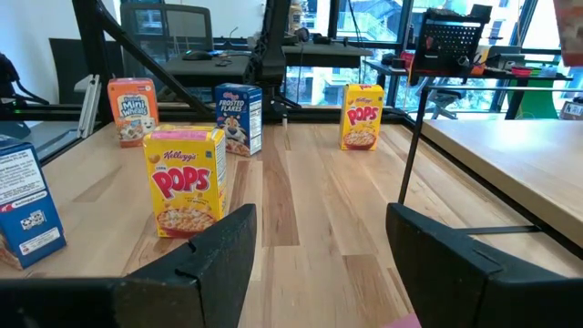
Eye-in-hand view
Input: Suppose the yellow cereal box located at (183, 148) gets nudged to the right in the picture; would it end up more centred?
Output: yes
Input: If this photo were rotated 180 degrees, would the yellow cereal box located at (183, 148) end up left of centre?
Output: no
